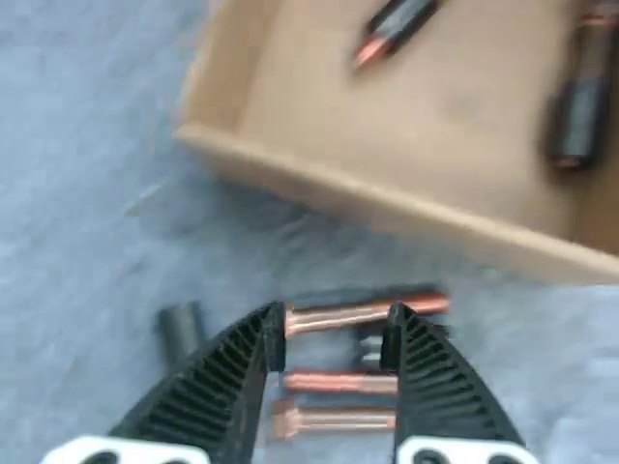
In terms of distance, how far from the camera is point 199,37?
205 mm

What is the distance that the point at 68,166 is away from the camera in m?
0.196

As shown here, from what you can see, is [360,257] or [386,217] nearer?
[386,217]

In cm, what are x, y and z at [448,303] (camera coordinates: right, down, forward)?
(5.3, 3.0, 18.3)

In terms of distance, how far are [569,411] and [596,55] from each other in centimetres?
14.9

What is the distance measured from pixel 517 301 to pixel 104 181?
18.6 centimetres

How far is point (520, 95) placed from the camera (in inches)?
7.67

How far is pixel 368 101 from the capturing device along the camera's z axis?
19.7cm

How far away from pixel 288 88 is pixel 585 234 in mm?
141

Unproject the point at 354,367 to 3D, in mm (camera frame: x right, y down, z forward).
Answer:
(14, 56, 180)

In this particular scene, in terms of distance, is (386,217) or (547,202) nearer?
(386,217)

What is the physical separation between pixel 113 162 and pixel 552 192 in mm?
193

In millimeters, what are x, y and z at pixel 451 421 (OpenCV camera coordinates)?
(24, 36, 82)

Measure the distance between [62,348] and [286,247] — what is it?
4.06 inches

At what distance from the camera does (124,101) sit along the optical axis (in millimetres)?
201

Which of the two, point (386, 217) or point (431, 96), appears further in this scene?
point (431, 96)

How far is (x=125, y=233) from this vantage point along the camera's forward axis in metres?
0.191

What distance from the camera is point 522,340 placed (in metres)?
0.180

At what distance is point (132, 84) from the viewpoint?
0.202 m

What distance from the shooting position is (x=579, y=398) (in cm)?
17.6

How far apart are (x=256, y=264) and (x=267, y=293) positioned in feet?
0.044
